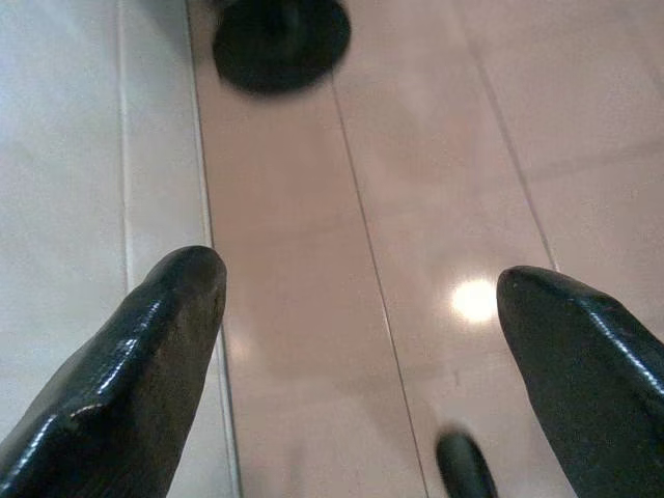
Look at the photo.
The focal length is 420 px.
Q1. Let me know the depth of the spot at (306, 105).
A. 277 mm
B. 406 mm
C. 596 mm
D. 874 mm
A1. D. 874 mm

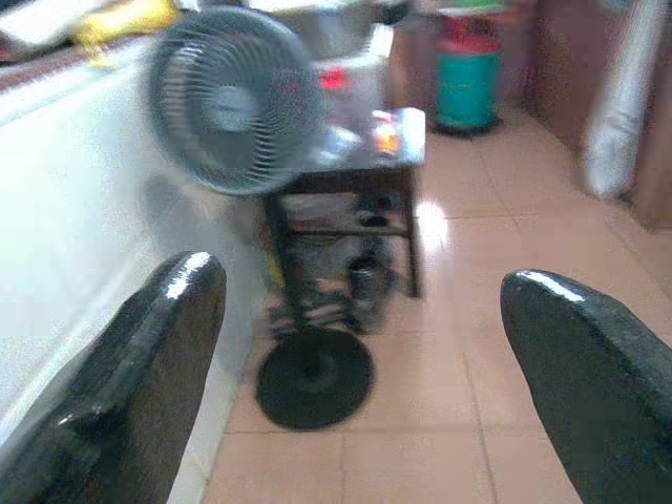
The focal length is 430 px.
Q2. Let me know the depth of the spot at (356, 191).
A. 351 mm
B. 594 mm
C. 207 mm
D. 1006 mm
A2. D. 1006 mm

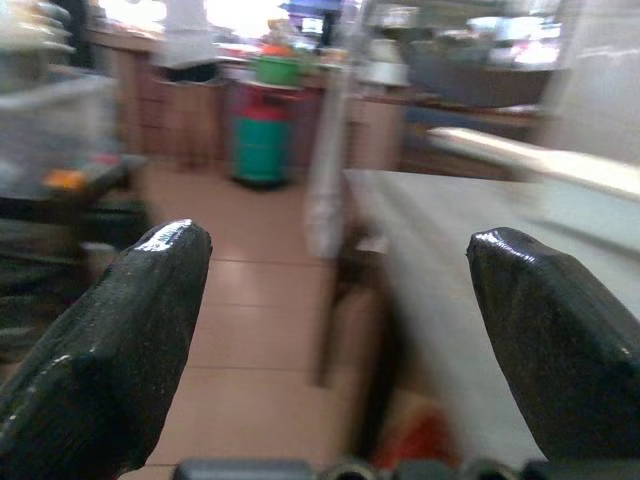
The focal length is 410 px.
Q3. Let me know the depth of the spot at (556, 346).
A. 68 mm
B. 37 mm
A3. A. 68 mm

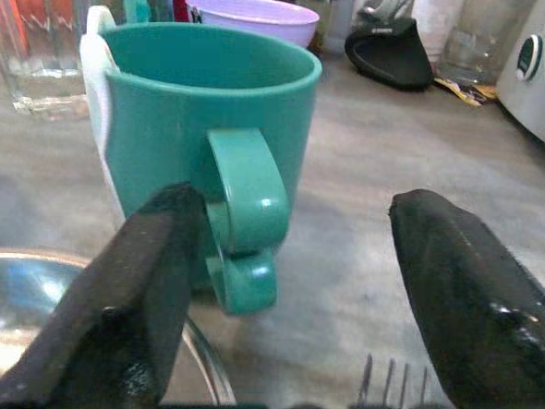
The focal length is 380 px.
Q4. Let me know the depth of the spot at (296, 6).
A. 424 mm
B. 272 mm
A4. A. 424 mm

